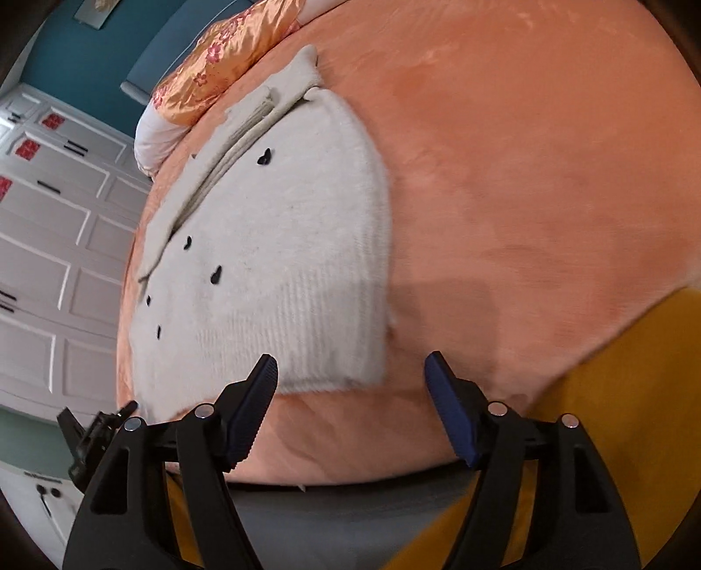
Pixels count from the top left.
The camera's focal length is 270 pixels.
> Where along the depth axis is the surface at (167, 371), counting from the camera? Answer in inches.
9.7 inches
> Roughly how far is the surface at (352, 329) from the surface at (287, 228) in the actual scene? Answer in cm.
9.0 centimeters
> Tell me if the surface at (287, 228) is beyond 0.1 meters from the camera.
yes
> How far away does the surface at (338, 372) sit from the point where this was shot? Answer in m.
0.127 meters
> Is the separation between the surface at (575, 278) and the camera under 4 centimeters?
no
